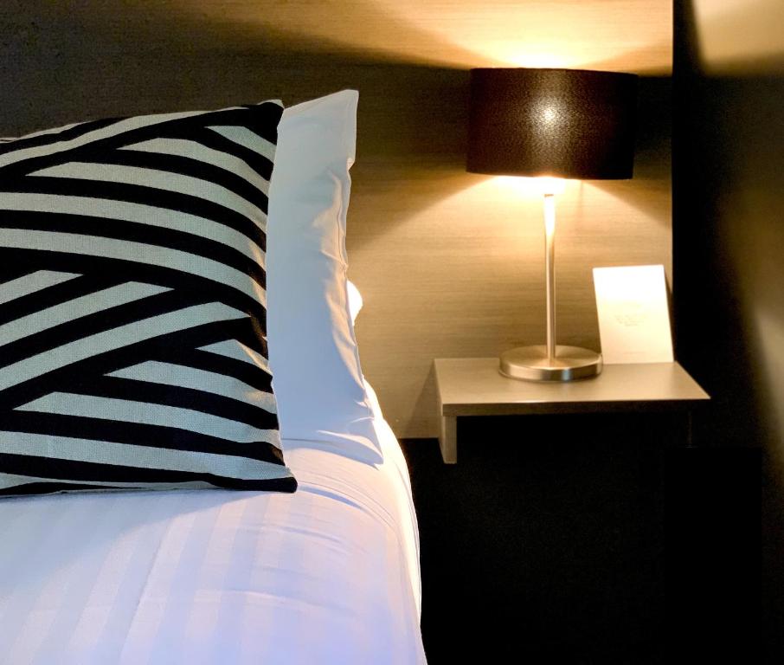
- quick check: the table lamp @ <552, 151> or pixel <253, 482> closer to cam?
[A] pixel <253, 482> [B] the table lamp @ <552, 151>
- [A] pixel <253, 482>
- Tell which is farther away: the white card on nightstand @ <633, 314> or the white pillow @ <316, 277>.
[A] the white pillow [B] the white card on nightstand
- [B] the white card on nightstand
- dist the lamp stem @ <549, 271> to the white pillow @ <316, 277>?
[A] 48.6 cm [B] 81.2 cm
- [A] 48.6 cm
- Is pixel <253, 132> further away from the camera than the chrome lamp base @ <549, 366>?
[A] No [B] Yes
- [A] No
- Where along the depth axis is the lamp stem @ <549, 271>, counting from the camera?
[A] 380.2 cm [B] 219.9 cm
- [B] 219.9 cm
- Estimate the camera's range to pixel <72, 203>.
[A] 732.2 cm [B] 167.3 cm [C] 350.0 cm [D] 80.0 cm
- [B] 167.3 cm
